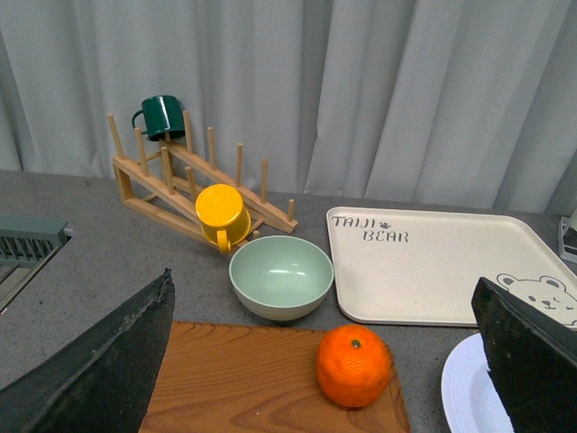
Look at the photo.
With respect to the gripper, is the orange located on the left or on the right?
right
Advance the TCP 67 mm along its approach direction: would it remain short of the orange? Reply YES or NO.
YES
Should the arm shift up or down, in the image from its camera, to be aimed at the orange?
down
